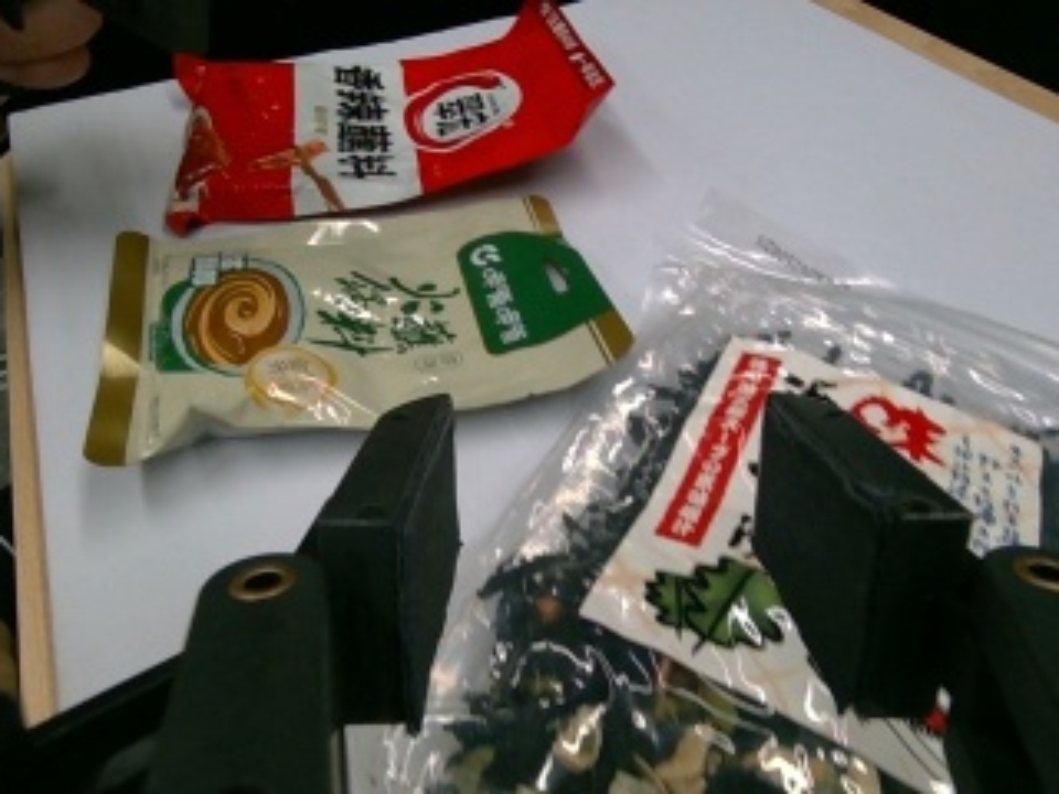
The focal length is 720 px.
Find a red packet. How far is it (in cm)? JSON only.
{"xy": [329, 133], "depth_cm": 35.9}
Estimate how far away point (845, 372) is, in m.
0.235
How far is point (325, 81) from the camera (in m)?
0.388
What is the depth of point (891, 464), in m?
0.079
